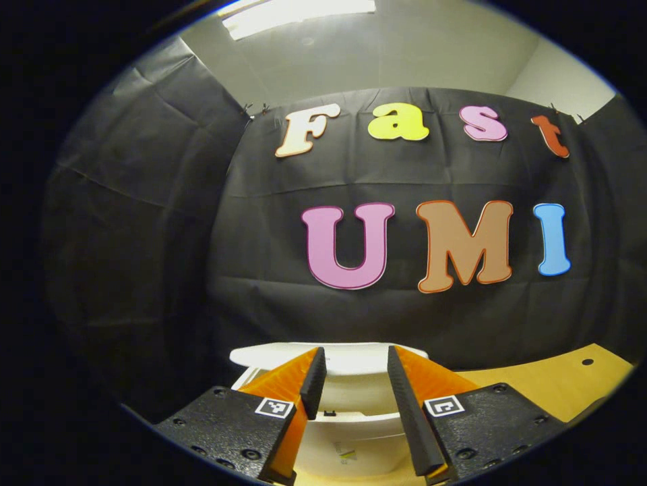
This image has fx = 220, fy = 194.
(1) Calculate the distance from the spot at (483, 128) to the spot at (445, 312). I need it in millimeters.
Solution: Straight line: 760 millimeters.
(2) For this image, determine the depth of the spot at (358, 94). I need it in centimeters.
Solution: Close to 75.5 centimeters.
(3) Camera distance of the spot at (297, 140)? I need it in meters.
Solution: About 0.795 meters.
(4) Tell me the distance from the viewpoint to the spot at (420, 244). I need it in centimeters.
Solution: Looks like 57.0 centimeters.
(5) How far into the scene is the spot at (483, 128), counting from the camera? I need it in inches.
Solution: Its depth is about 19.9 inches.
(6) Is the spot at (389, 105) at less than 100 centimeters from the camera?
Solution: yep
